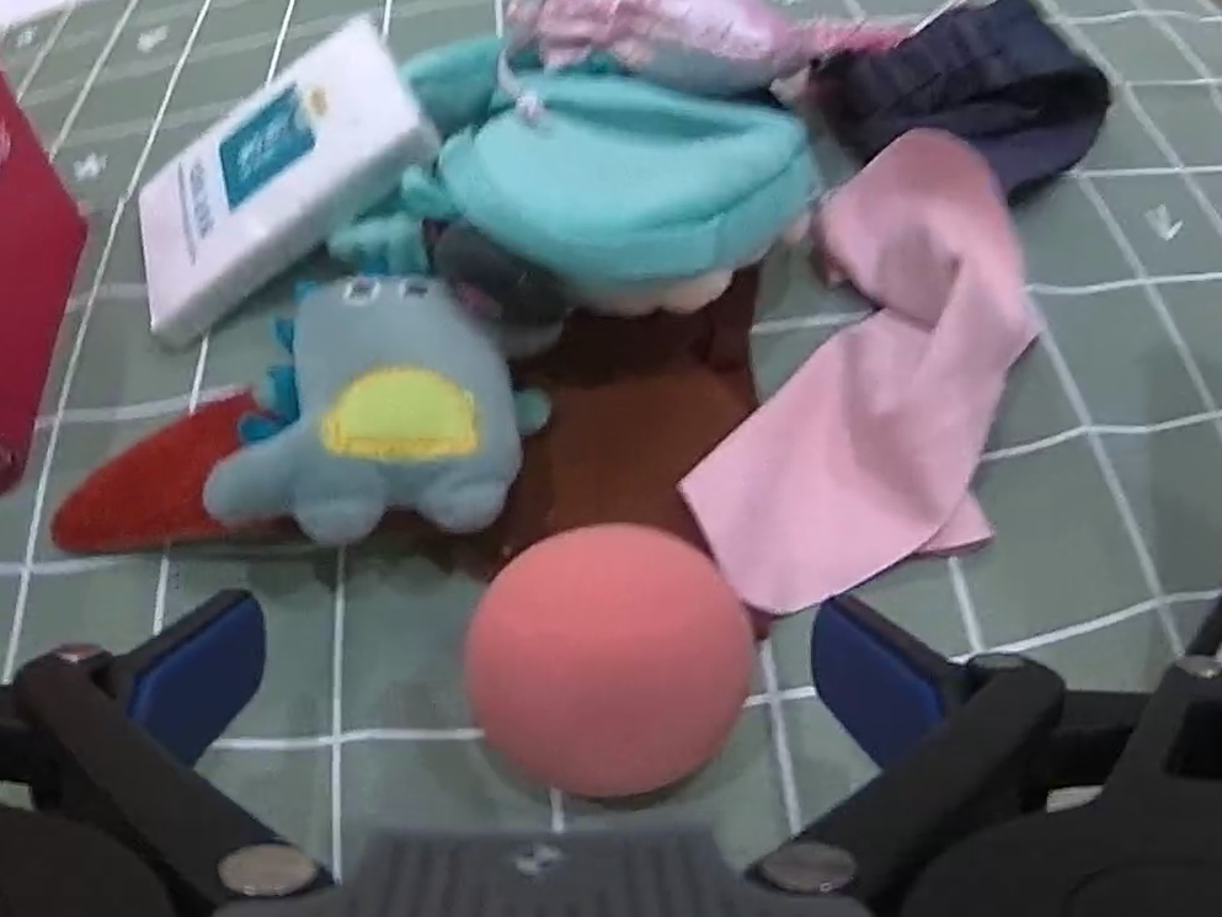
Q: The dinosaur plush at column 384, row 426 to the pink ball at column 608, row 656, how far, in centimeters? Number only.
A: 6.7
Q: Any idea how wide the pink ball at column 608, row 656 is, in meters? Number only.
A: 0.051
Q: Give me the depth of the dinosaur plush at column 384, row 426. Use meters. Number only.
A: 0.184
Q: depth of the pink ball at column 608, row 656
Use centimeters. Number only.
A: 14.7
